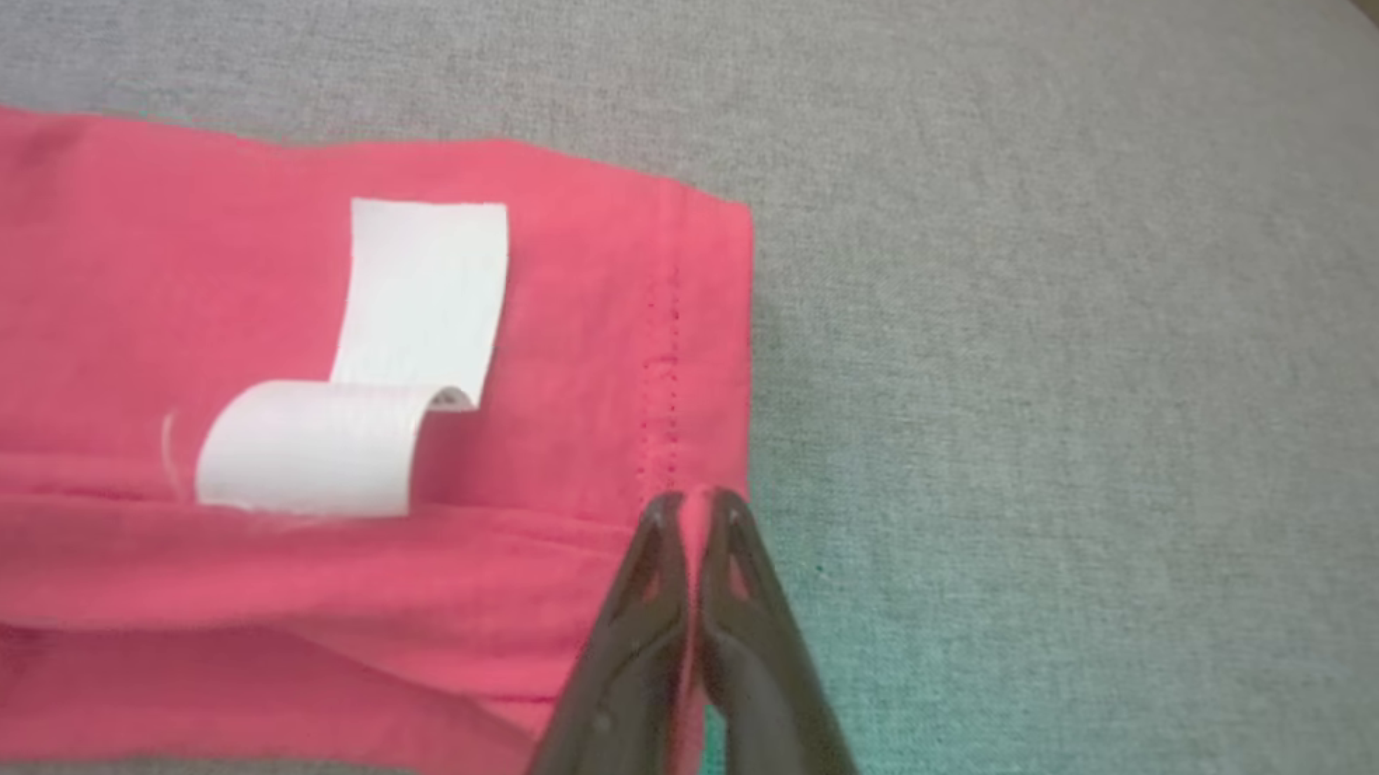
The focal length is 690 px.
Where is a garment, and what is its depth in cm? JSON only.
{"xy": [252, 642], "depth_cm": 11.0}
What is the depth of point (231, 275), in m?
0.123
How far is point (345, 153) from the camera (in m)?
0.137
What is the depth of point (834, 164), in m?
0.179
